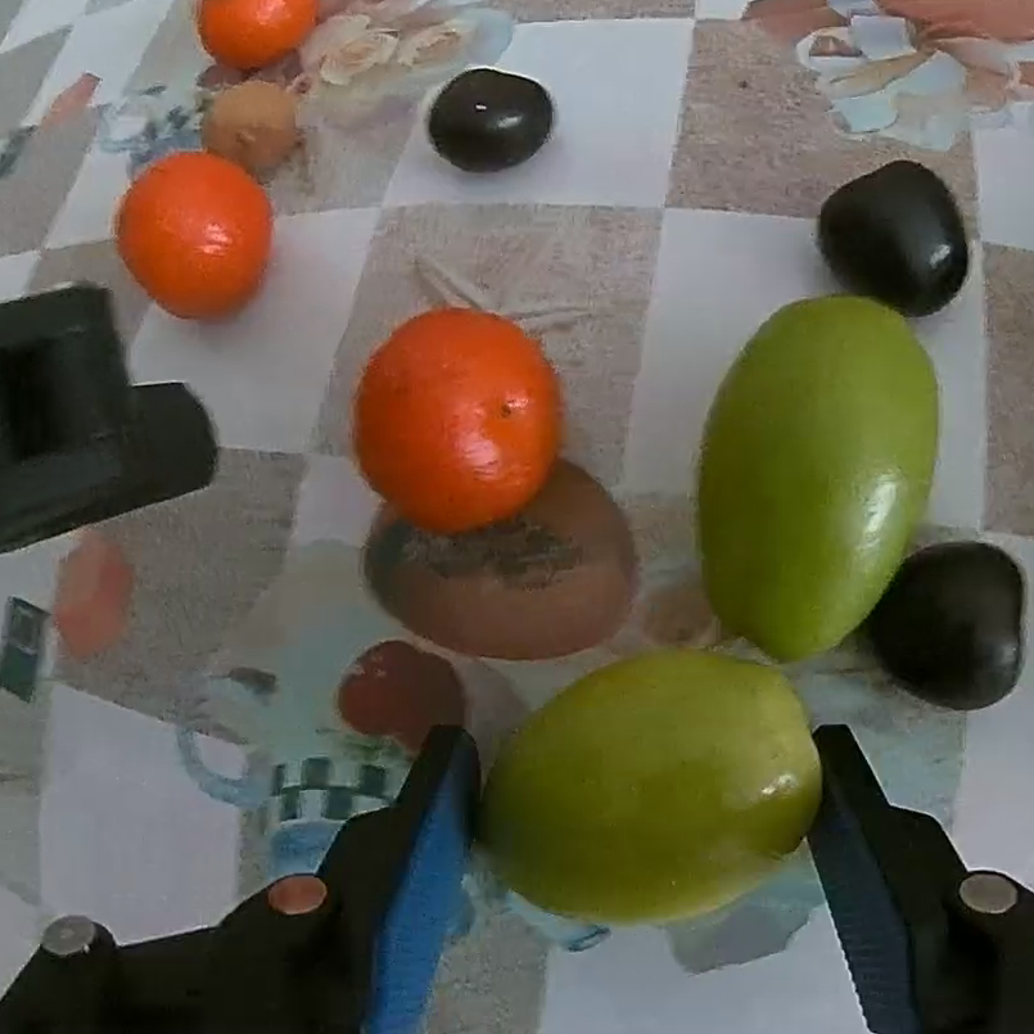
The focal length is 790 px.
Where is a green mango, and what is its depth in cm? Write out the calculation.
Pixel: (817, 451)
Edges: (701, 457), (926, 499)
Size in pixels = sqrt((926 - 701)**2 + (499 - 457)**2) = 229 px
Physical size ~ 3.4 cm
Depth = focal length * physical size / size in pixels = 790 * 3.4 / 229 = 11.7 cm
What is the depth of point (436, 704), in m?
0.139
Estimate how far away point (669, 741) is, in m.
0.098
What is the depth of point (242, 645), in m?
0.148
